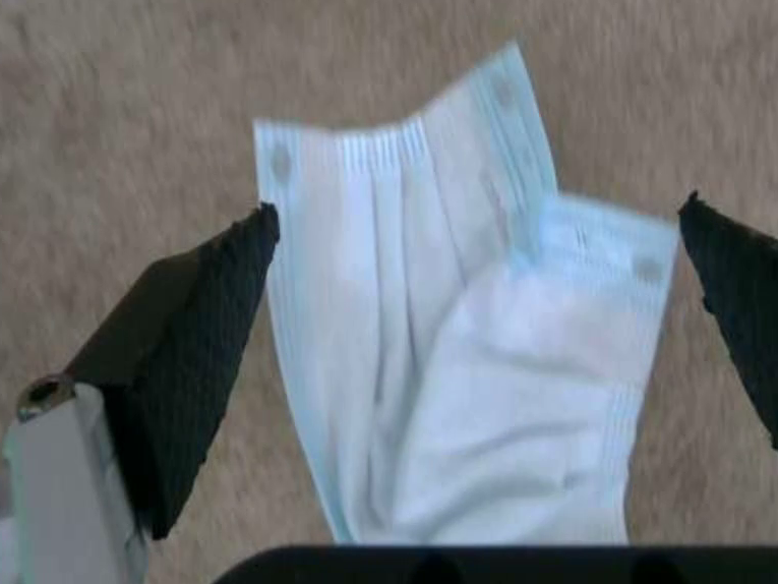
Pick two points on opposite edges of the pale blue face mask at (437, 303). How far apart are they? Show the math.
Actual size: about 12.6 cm
Opposite edges: (272, 318), (667, 283)
Apparent size = sqrt((667 - 272)^2 + (318 - 283)^2) = 397 px
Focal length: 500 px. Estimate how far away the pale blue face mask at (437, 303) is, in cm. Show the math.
Depth = focal length * actual size / apparent size = 500 * 12.6 / 397 = 15.9 cm
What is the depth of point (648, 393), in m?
0.155
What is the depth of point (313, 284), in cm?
16.2
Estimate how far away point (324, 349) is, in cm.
16.1
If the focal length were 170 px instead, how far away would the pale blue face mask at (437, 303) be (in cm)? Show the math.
Depth = focal length * actual size / apparent size = 170 * 12.6 / 397 = 5.4 cm
